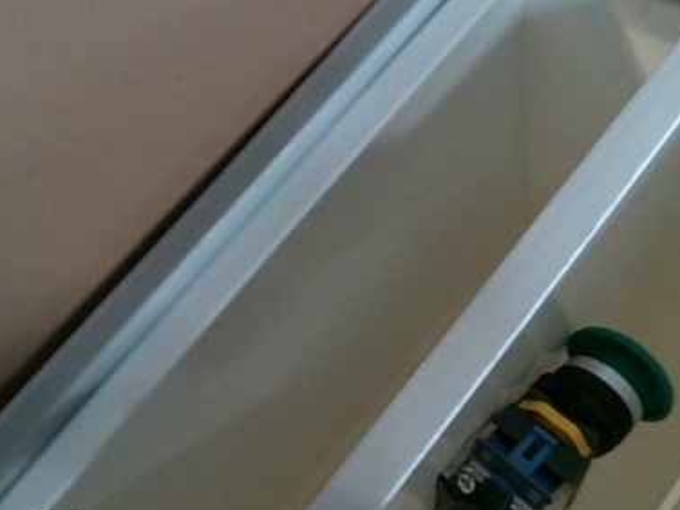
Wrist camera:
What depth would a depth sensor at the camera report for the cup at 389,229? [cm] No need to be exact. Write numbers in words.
no cup visible
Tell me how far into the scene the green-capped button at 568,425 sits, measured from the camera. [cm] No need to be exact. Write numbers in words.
twenty-three centimetres
